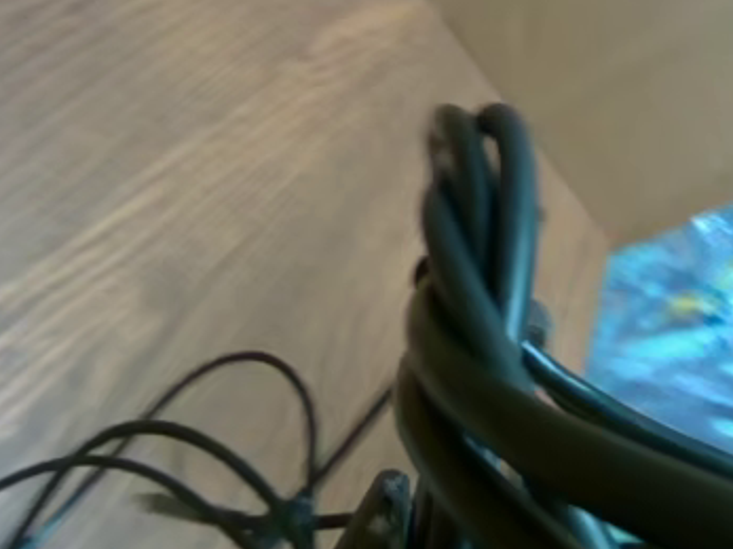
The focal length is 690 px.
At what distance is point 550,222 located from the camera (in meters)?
0.786

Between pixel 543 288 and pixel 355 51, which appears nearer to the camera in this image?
pixel 355 51

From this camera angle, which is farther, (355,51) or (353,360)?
(355,51)

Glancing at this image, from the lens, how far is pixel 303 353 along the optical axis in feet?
1.555

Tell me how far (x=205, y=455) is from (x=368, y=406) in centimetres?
13.1

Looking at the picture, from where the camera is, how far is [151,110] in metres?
0.466

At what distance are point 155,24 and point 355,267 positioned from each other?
0.739ft

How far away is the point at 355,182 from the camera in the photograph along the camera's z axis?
22.73 inches

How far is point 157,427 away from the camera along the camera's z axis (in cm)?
38.9

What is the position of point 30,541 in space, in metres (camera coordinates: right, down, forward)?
(-0.153, 0.122, 0.330)

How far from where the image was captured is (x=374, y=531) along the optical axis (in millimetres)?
74

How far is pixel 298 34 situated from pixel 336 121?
85 millimetres

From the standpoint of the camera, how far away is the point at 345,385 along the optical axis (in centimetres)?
48.8

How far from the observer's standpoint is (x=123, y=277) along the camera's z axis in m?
0.409

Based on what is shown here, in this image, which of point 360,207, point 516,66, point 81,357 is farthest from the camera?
point 516,66

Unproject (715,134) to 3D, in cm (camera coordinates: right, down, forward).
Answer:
(39.7, -16.1, 74.4)

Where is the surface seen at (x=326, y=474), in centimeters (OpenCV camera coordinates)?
(-2.5, 12.8, 44.9)

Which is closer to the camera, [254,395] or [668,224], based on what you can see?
[254,395]

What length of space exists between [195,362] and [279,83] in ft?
0.827

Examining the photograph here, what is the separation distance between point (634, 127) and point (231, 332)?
1.844 feet

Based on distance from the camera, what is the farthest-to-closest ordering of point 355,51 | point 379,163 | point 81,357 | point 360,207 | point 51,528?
point 355,51 → point 379,163 → point 360,207 → point 81,357 → point 51,528

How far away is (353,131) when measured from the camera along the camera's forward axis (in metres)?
0.601

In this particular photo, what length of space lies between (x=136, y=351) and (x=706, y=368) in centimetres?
83.4
